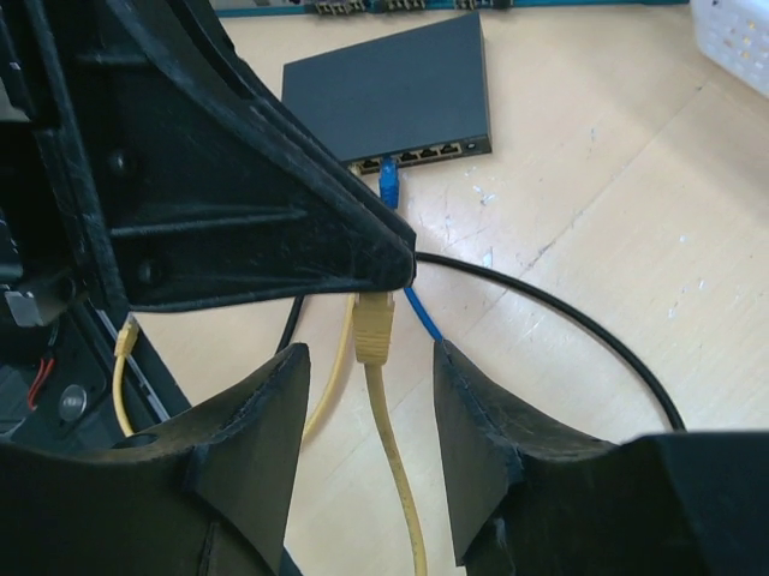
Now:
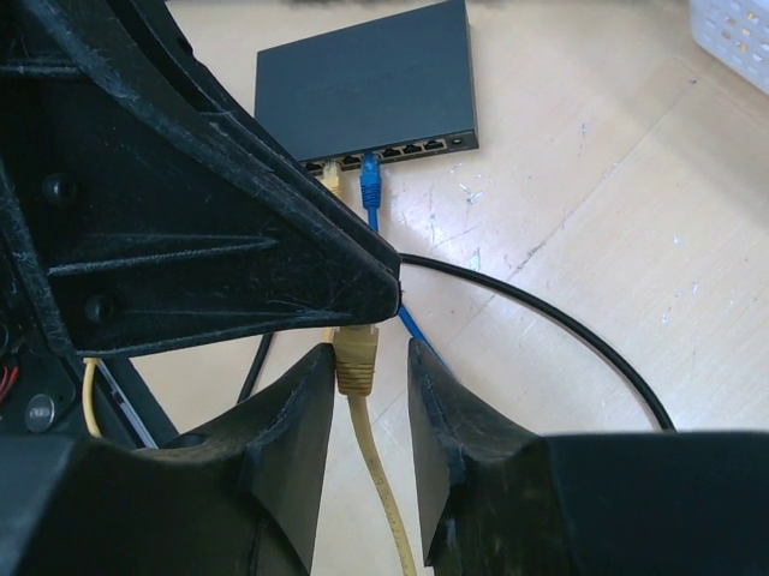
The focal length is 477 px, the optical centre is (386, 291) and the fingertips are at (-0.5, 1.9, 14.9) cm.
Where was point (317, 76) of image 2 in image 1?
[339, 86]
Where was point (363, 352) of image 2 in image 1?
[380, 321]
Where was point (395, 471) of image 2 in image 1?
[410, 460]
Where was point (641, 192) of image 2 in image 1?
[648, 193]
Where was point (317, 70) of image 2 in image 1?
[339, 80]
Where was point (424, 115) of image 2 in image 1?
[440, 121]
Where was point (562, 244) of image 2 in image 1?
[572, 242]
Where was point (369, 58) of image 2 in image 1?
[388, 69]
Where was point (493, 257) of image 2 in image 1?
[505, 255]
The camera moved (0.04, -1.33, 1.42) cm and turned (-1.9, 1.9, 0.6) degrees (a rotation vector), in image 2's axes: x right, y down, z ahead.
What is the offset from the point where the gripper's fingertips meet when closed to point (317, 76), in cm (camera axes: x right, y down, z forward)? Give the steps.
Match in image 1: (339, 86)
Lens distortion: small
Without the rotation = (339, 86) rotated by (1.9, -1.9, -0.6) degrees = (320, 67)
Shift in y = 67 - 76 = -9 px, too small to triangulate
Estimated depth ≈ 33.3 cm
Right of the camera ≈ -4.9 cm
Down from the camera ≈ -15.2 cm
Offset = (right, down, depth) - fingertips = (-4.9, -15.2, 33.3) - (-0.5, 1.9, 14.9) = (-4.4, -17.1, 18.4) cm
Between the fingers? no
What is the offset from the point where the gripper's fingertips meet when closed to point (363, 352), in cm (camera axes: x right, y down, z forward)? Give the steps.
Match in image 1: (380, 321)
Lens distortion: small
Without the rotation = (380, 321) rotated by (1.9, -1.9, -0.6) degrees = (364, 305)
Shift in y = 305 - 352 = -47 px
Pixels from centre = 305 - 291 = 14 px
Depth = (focal length · move down - pixels from centre · move ahead) / shift = (477 · (-1.33) - 14 · 1.42) / (-47) = (-634.41 - 19.88) / (-47) = -654.29 / (-47) = 13.9 cm
Right of the camera = (x - centre x) · depth / focal length = (363 - 386) · 13.9 / 477 = -0.7 cm
Down from the camera = (y - centre y) · depth / focal length = (352 - 291) · 13.9 / 477 = 1.8 cm
Offset = (right, down, depth) - fingertips = (-0.7, 1.8, 13.9) - (-0.5, 1.9, 14.9) = (-0.2, -0.1, -1.0) cm
Between the fingers? yes
